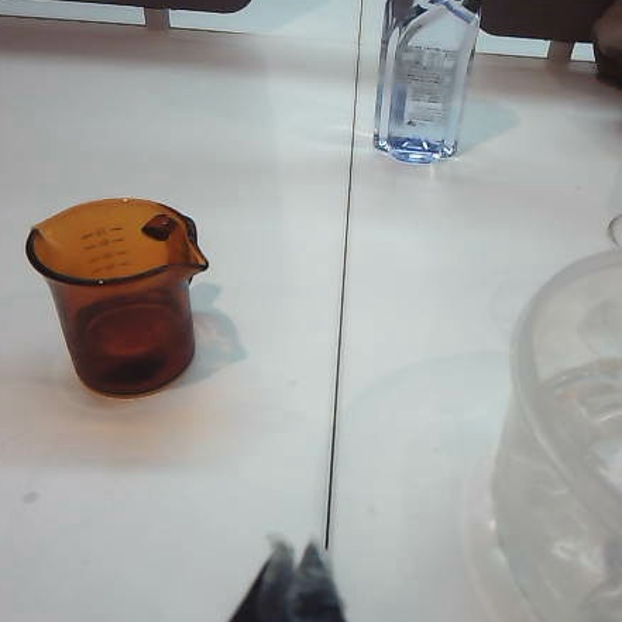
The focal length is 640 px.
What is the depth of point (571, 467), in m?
0.17
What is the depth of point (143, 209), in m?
0.27
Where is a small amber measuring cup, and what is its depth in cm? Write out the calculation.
Pixel: (117, 260)
Endpoints: (94, 201), (169, 380)
Apparent size = sqrt((169 - 94)^2 + (380 - 201)^2) = 194 px
Actual size: about 8.0 cm
Distance = focal length * actual size / apparent size = 640 * 8.0 / 194 = 26.4 cm
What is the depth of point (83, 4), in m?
0.67
